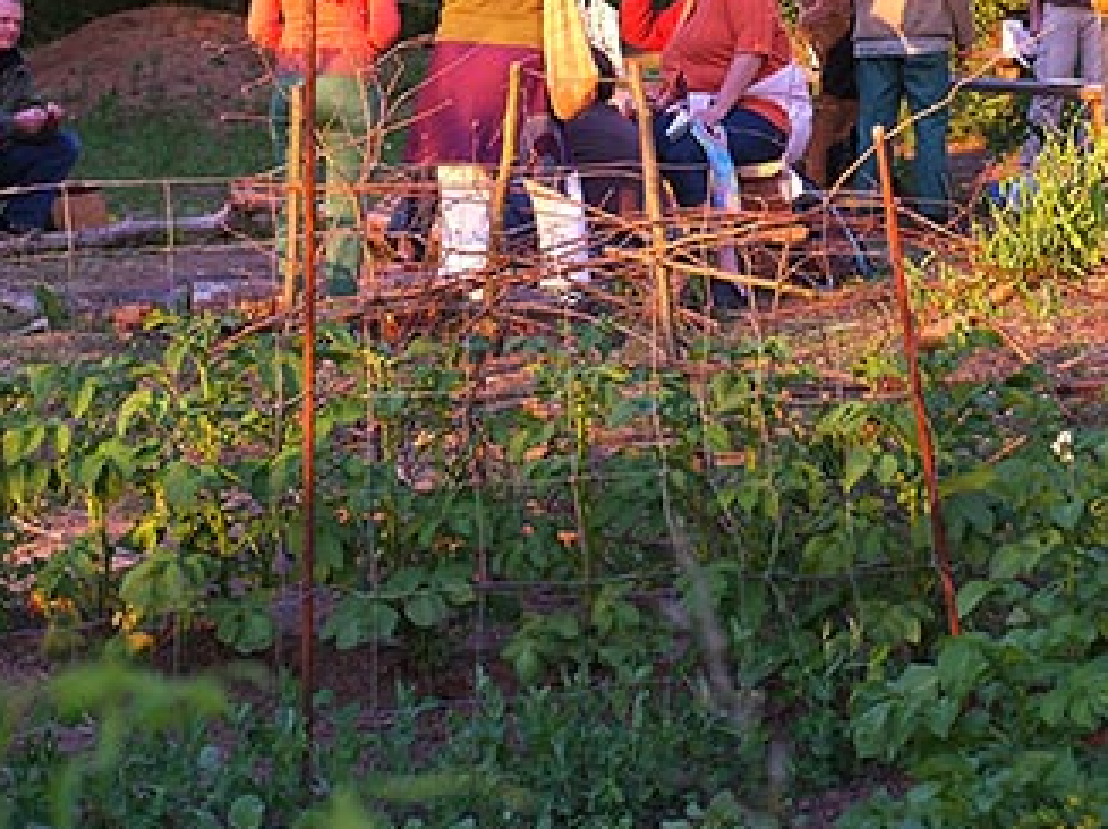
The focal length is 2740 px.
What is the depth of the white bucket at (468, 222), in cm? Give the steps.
Edges: (464, 165), (466, 279)
Physical size ~ 28.0 cm
Size in pixels = sqrt((466 - 464)**2 + (279 - 165)**2) = 114 px
Distance from the camera = focal length * physical size / size in pixels = 2740 * 28.0 / 114 = 673.0 cm
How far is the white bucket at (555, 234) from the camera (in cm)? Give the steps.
Edges: (537, 176), (560, 297)
Physical size ~ 26.0 cm
Size in pixels = sqrt((560 - 537)**2 + (297 - 176)**2) = 123 px
Distance from the camera = focal length * physical size / size in pixels = 2740 * 26.0 / 123 = 579.2 cm
